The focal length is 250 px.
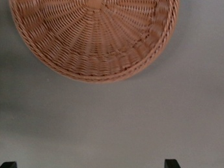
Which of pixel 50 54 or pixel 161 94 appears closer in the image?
pixel 50 54

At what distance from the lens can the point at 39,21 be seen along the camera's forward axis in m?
0.481

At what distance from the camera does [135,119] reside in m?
0.566

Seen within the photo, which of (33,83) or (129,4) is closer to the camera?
(129,4)

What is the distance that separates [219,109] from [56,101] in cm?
35.6

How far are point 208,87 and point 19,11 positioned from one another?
0.395 metres

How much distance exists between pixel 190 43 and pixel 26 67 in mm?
344

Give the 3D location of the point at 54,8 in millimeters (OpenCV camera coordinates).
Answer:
(-107, -142, 478)

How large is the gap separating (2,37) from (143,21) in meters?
0.291

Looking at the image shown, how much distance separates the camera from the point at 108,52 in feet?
1.627

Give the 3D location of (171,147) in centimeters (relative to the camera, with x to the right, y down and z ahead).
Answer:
(13.8, 14.7, 58.4)

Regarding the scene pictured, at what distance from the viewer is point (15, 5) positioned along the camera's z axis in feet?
1.454

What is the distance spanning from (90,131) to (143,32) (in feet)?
0.869

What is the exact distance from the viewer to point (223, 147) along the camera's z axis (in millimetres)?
567

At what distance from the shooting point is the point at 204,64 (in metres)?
0.498

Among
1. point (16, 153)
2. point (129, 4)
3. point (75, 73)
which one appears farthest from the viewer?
point (16, 153)

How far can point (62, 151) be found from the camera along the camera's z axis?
0.625 metres

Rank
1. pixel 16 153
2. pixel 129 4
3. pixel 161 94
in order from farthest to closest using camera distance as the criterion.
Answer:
pixel 16 153 → pixel 161 94 → pixel 129 4

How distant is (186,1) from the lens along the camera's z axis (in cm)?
45.5

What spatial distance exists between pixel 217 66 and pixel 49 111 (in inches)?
14.87

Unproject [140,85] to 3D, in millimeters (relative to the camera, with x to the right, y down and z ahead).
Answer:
(61, 3, 532)

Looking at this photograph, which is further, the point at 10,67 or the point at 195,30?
the point at 10,67

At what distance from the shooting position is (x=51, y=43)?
0.493m
